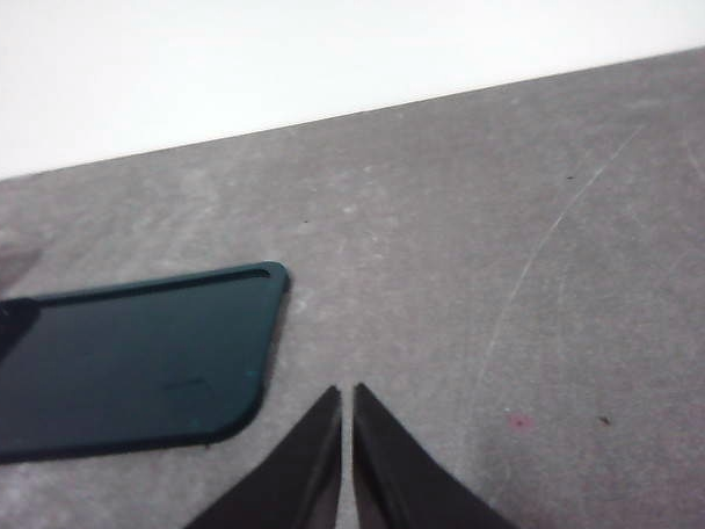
Q: Robot, is the dark teal tray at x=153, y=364 under 60 centimeters from your finger tips? Answer yes or no.
A: Yes.
